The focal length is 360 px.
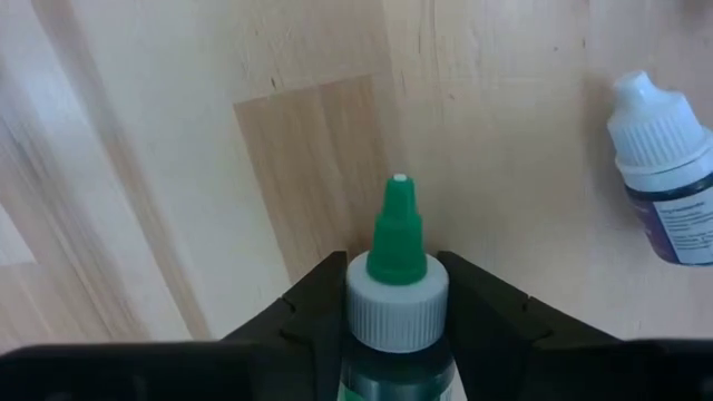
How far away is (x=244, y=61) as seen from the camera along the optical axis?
0.304 ft

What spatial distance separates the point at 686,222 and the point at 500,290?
47mm

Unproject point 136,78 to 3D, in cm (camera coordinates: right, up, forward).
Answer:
(-6.0, 3.3, 9.7)

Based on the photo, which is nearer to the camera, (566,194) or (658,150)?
(658,150)

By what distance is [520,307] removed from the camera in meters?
0.07

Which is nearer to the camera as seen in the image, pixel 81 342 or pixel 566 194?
pixel 566 194

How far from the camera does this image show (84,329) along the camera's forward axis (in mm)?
135

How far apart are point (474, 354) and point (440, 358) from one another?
0.01 metres

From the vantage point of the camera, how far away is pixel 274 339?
0.192ft

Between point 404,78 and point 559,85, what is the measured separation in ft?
0.12

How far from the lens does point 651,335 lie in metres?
0.11

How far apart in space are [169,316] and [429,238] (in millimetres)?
96

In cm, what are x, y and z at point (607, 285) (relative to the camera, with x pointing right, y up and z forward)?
(7.5, -2.5, 10.8)

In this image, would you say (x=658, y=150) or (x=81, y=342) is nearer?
(x=658, y=150)

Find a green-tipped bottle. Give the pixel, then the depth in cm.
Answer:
(397, 277), 8.7 cm

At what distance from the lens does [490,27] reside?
0.277 ft

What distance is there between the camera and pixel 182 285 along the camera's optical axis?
123 mm

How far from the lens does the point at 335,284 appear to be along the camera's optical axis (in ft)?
0.27
